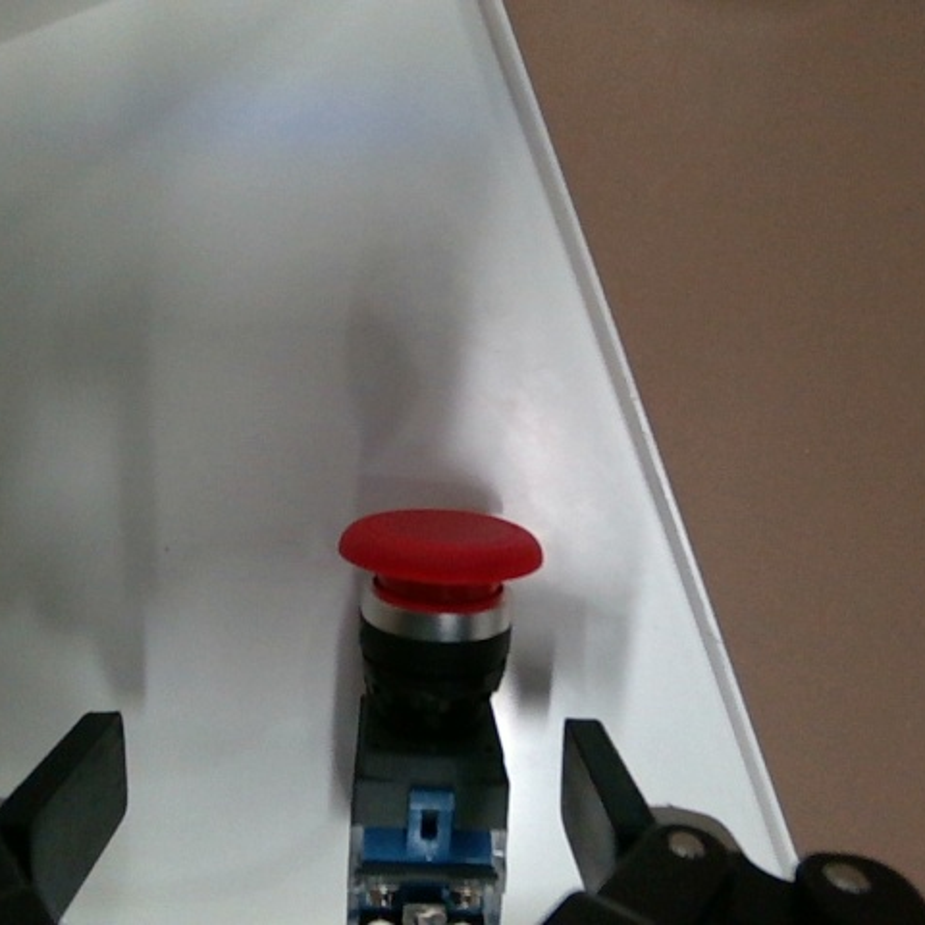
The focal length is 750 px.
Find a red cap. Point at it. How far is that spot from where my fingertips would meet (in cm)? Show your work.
Where the fingertips would meet: pixel (350, 737), depth ≈ 16.4 cm
Red cap: pixel (436, 559), depth ≈ 13.7 cm
Ahead = object depth - fingertip depth = 13.7 - 16.4 = -2.7 cm
Right of the fingertips ≈ 1.8 cm
Down from the fingertips ≈ -4.2 cm
Total distance = √(ahead² + right² + down²) = √((-2.7)² + 1.8² + (-4.2)²) = 5.3 cm
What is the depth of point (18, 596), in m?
0.20
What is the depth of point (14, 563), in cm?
19.5
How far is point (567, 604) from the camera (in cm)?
20.0
